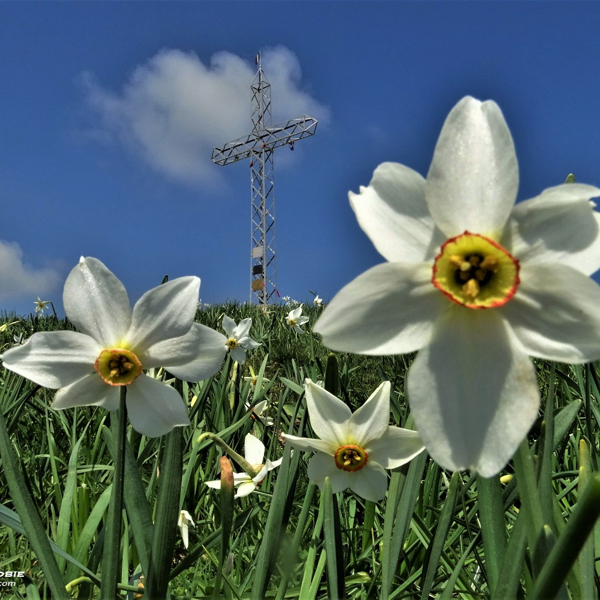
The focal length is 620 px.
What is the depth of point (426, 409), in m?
0.095
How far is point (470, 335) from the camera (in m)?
0.101
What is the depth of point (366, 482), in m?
0.168
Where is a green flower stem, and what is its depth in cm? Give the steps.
Pixel: (491, 526)
Edge pixels: (489, 477), (495, 588)
Size in the image = sqrt((495 - 489)^2 + (588 - 477)^2) = 111 px
True size ≈ 2.4 cm
Distance from the camera = focal length * true size / size in the image = 620 * 2.4 / 111 = 13.4 cm
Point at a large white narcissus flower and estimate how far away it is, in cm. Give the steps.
Pixel: (475, 288)
Edge pixels: (475, 100), (477, 471)
Size in the image = sqrt((477 - 475)^2 + (471 - 100)^2) = 371 px
True size ≈ 6.1 cm
Distance from the camera = focal length * true size / size in the image = 620 * 6.1 / 371 = 10.2 cm
